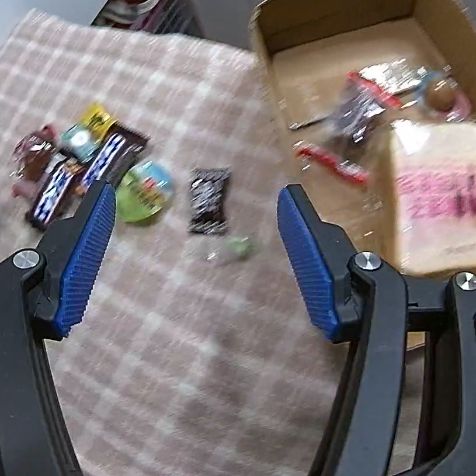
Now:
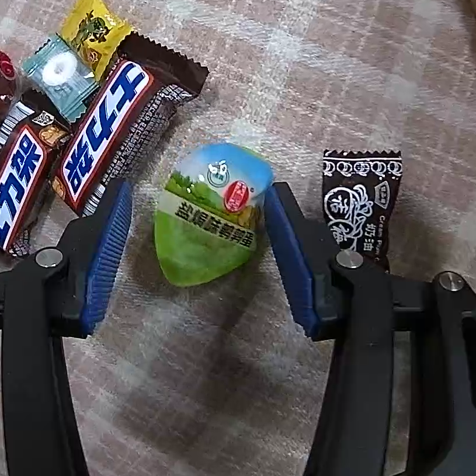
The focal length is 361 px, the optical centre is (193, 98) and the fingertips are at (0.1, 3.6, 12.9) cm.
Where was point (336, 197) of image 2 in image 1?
[197, 187]
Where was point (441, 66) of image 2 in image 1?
[256, 131]
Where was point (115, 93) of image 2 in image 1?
[108, 148]
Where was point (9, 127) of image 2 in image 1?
[52, 165]
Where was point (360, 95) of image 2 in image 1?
[214, 146]
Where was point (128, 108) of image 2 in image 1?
[114, 153]
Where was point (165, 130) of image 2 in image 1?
[130, 163]
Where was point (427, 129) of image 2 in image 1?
[245, 160]
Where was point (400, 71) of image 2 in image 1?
[234, 135]
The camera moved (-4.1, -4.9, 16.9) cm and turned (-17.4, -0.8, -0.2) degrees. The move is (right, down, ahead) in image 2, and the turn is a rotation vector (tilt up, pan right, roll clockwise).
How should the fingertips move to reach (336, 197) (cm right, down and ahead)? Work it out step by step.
In image 1: (197, 187)
Lens distortion: too large to triangulate
Depth ≈ 11.0 cm
Right of the camera ≈ 4.8 cm
Down from the camera ≈ 3.3 cm
From the fingertips = (right, down, depth) - fingertips = (4.8, 3.3, 11.0) - (0.1, 3.6, 12.9) = (4.7, -0.3, -1.9) cm
Between the fingers? maybe
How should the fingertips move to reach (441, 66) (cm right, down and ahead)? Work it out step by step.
In image 1: (256, 131)
Lens distortion: too large to triangulate
Depth ≈ 11.5 cm
Right of the camera ≈ 9.6 cm
Down from the camera ≈ -1.3 cm
From the fingertips = (right, down, depth) - fingertips = (9.6, -1.3, 11.5) - (0.1, 3.6, 12.9) = (9.5, -4.9, -1.4) cm
Between the fingers? no
